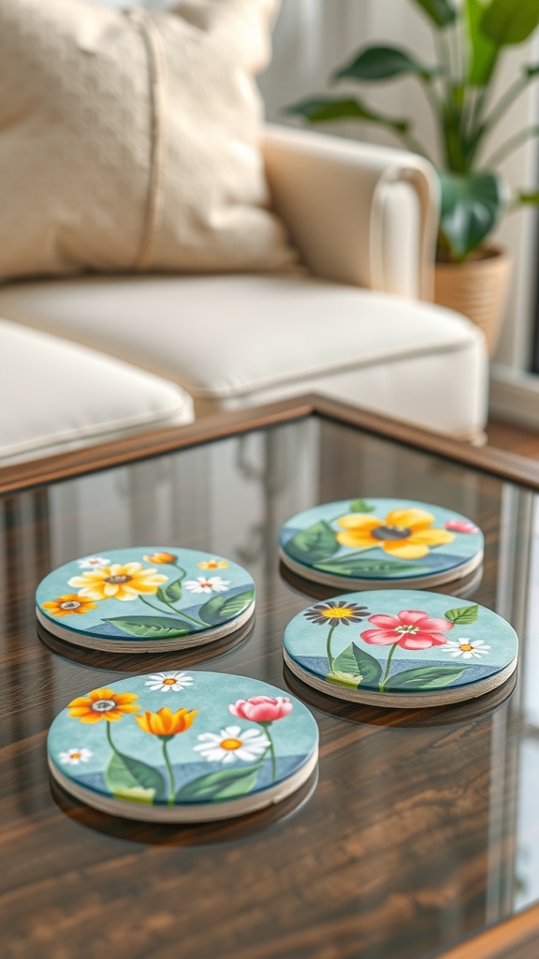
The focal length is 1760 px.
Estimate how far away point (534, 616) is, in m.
0.73
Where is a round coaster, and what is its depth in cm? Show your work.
Position in the image: (183, 747)
Edges: (47, 749), (317, 744)
Apparent size = √((317 − 47)² + (749 − 744)²) = 270 px
Physical size ≈ 10.0 cm
Distance from the camera = focal length × physical size / apparent size = 1760 × 10.0 / 270 = 65.2 cm
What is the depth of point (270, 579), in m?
0.77
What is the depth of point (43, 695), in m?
0.69
